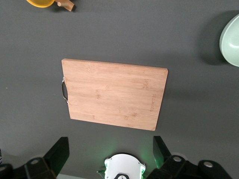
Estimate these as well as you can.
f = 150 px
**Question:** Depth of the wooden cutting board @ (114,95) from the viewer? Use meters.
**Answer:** 0.488 meters.

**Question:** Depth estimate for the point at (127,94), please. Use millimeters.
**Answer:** 479 millimeters.

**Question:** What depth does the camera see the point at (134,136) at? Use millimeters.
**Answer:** 580 millimeters.

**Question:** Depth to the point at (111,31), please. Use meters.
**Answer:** 0.408 meters.

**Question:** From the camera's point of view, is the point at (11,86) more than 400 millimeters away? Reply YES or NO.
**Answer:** YES.

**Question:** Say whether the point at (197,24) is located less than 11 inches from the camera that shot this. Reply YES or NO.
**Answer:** NO.

